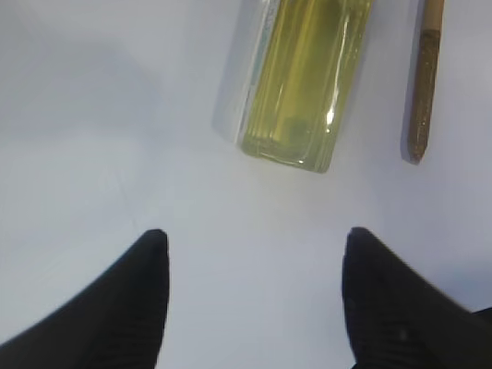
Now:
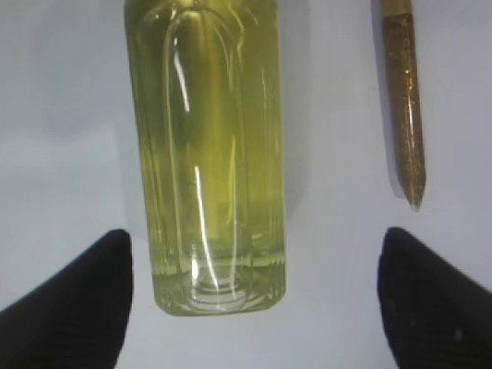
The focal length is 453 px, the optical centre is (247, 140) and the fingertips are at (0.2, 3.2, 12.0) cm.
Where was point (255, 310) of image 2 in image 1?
[306, 169]
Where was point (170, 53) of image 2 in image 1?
out of view
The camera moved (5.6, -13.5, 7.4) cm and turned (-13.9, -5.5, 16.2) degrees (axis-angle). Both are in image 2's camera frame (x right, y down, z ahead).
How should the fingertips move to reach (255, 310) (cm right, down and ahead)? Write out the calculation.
In image 1: (306, 169)
Lens distortion: small
Without the rotation = (306, 169) rotated by (13.9, 5.5, -16.2) degrees = (342, 34)
Shift in y = 34 - 310 = -276 px
Pixels from centre = 34 - 140 = -106 px
Depth = (focal length · move down - pixels from centre · move ahead) / shift = (453 · (-13.5) - (-106) · 7.4) / (-276) = (-6115.5 - (-784.4)) / (-276) = -5331.1 / (-276) = 19.3 cm
Right of the camera = (x - centre x) · depth / focal length = (255 - 247) · 19.3 / 453 = 0.3 cm
Down from the camera = (y - centre y) · depth / focal length = (310 - 140) · 19.3 / 453 = 7.2 cm
Offset = (right, down, depth) - fingertips = (0.3, 7.2, 19.3) - (0.2, 3.2, 12.0) = (0.1, 4.0, 7.3) cm
If I closed now, would that point be between the fingertips? no
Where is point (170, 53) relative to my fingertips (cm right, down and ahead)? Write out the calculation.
In image 1: out of view, so can't triangulate
Depth ≈ 16.8 cm
Right of the camera = (x - centre x) · depth / focal length = (170 - 247) · 16.8 / 453 = -2.9 cm
Down from the camera = (y - centre y) · depth / focal length = (53 - 140) · 16.8 / 453 = -3.2 cm
Offset = (right, down, depth) - fingertips = (-2.9, -3.2, 16.8) - (0.2, 3.2, 12.0) = (-3.1, -6.4, 4.8) cm
If I closed now, would that point be between the fingertips? no
